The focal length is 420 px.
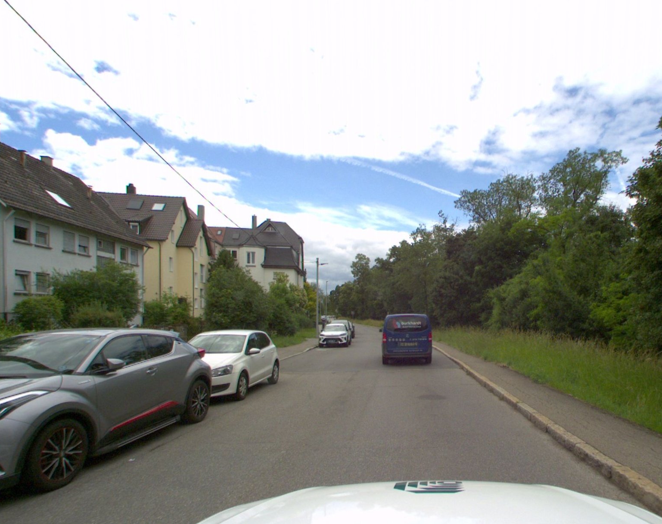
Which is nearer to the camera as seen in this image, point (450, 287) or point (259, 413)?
point (259, 413)

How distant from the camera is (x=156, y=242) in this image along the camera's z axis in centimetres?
4618

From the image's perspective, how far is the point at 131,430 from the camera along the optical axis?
561 cm

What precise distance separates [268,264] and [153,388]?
188 ft

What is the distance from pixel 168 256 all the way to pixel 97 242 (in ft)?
42.9

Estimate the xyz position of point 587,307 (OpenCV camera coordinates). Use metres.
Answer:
(10.15, 1.65, 14.80)

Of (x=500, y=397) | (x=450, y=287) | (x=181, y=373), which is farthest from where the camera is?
(x=450, y=287)

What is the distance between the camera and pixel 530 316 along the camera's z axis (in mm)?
19257

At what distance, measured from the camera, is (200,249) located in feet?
177

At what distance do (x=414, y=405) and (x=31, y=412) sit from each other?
17.2 feet

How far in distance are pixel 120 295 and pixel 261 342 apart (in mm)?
19446

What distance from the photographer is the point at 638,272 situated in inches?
372

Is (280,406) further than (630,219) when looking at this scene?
No

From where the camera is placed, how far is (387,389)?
9.33 m

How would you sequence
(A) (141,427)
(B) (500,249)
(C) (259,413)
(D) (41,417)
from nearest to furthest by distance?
(D) (41,417), (A) (141,427), (C) (259,413), (B) (500,249)

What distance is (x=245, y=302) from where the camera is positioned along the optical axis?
88.0 feet

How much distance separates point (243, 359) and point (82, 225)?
27.1 m

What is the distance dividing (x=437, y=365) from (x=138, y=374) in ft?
34.1

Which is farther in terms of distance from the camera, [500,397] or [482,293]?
[482,293]

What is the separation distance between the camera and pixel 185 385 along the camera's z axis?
6710 millimetres

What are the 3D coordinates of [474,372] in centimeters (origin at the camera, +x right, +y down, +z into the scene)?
(406, 304, 1100)

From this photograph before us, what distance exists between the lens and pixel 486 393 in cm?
818

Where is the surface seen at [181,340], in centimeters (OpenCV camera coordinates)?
(-226, 125, 715)
